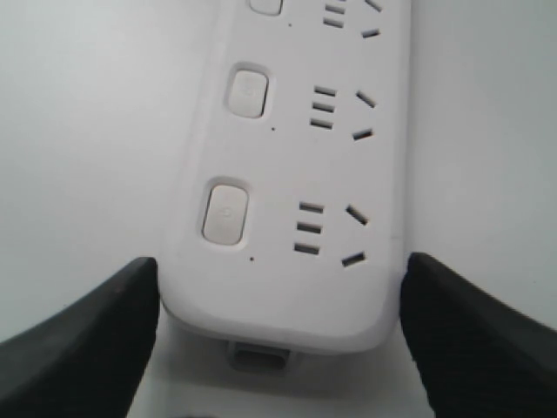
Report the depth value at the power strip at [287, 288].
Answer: 11.9 cm.
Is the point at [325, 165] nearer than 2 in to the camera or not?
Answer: No.
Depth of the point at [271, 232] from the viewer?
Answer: 12.4 cm.
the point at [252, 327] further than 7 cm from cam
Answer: Yes.
